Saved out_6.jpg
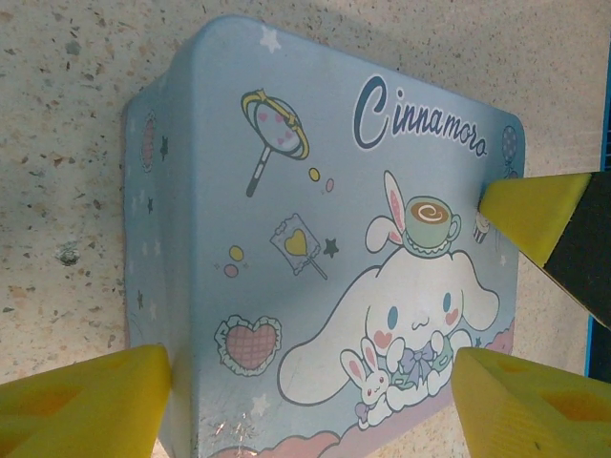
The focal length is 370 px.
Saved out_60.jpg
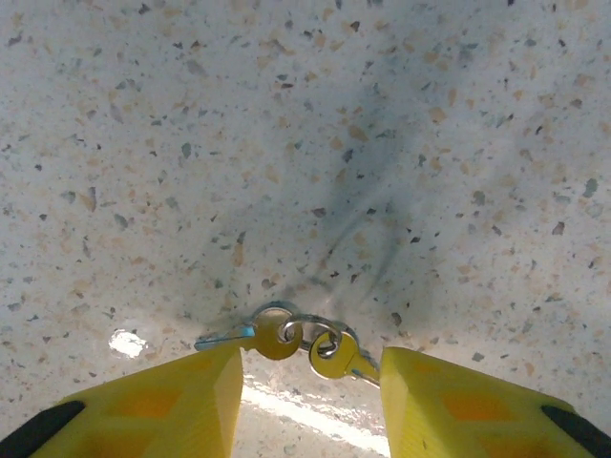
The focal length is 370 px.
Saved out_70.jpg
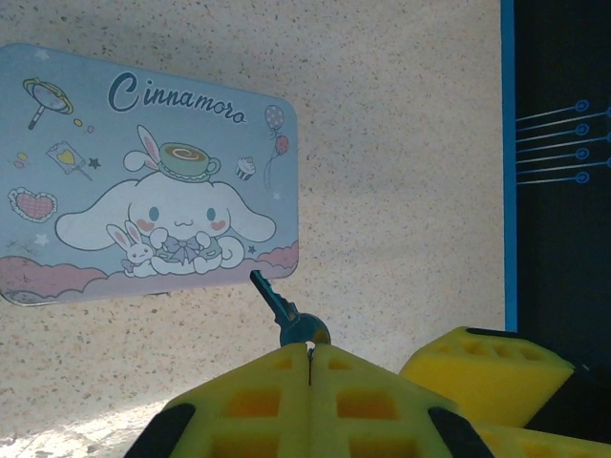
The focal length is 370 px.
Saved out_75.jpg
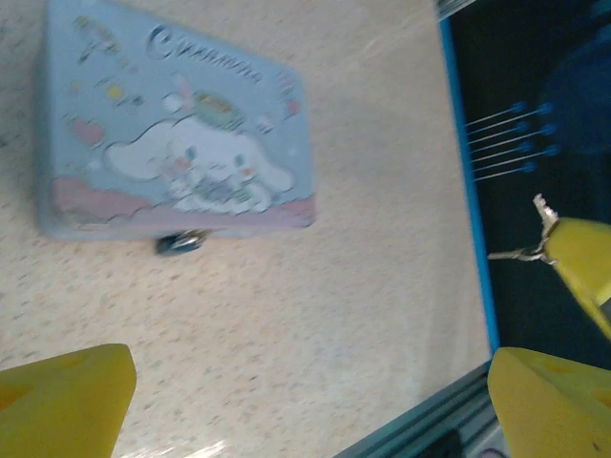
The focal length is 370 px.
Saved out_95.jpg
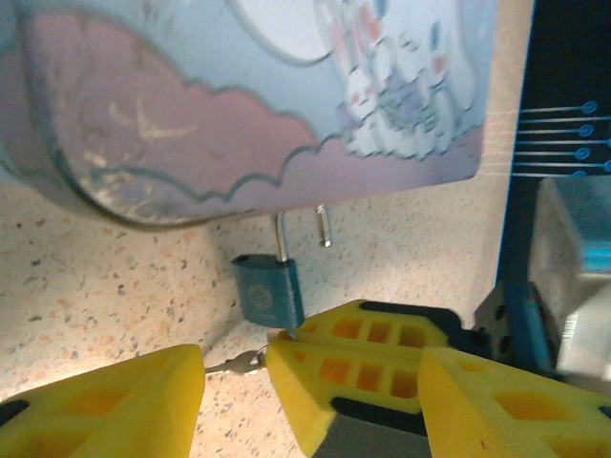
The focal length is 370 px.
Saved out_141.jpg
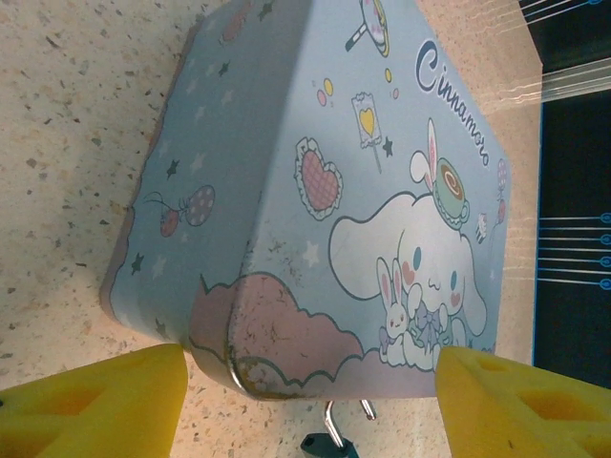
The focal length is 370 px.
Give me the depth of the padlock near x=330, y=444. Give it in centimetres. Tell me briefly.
The padlock near x=330, y=444 is at a depth of 15.0 centimetres.
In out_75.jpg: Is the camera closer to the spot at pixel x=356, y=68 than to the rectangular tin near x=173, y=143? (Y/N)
N
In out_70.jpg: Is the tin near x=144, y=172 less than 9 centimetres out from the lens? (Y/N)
N
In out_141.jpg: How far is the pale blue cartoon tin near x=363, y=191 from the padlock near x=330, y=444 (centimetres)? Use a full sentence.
The distance from the pale blue cartoon tin near x=363, y=191 to the padlock near x=330, y=444 is 10.8 centimetres.
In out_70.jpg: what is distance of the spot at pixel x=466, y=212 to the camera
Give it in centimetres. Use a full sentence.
The z-distance from the camera to the spot at pixel x=466, y=212 is 53.6 centimetres.
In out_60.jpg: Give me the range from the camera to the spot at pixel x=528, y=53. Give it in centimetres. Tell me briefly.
The spot at pixel x=528, y=53 sits 8.3 centimetres from the camera.
